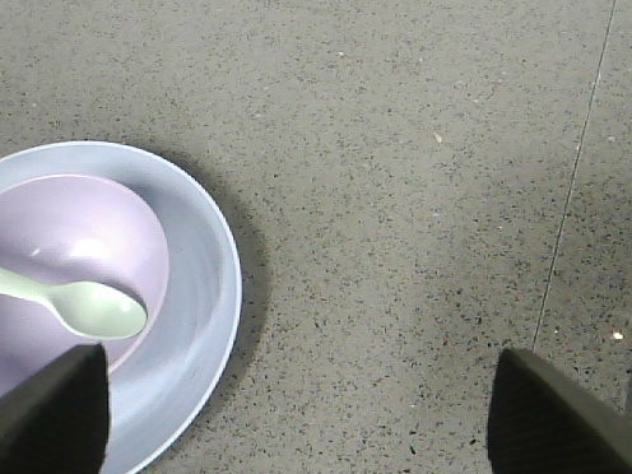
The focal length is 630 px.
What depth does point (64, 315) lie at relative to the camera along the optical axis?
36.3 centimetres

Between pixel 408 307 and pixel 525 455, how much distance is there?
0.285 meters

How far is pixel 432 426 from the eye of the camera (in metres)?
0.358

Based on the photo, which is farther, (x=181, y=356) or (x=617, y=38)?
(x=617, y=38)

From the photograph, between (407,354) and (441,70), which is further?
(441,70)

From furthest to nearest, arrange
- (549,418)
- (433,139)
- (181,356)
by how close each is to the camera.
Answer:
(433,139) → (181,356) → (549,418)

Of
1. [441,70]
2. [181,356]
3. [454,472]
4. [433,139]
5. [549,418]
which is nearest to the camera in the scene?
[549,418]

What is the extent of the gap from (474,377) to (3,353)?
0.272m

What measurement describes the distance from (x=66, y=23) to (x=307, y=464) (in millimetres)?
399

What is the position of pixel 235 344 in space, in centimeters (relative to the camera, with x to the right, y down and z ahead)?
(-4.9, 6.6, 38.5)

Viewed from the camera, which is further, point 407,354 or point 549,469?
point 407,354

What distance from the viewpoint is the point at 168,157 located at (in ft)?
1.482

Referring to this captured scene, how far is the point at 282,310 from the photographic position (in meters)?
0.394

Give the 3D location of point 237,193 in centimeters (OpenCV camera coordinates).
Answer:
(-5.4, -3.0, 43.5)

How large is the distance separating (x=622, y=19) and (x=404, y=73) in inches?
6.81

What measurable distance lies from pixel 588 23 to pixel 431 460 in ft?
1.148

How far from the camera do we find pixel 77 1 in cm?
53.1

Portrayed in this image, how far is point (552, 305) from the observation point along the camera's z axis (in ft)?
1.270

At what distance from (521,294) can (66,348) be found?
27.9 centimetres

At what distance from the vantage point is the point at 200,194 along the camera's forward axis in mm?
399

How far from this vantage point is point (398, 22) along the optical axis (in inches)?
19.71

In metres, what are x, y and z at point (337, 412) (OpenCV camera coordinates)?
(0.012, 0.101, 0.364)

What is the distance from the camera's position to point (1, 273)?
1.166ft
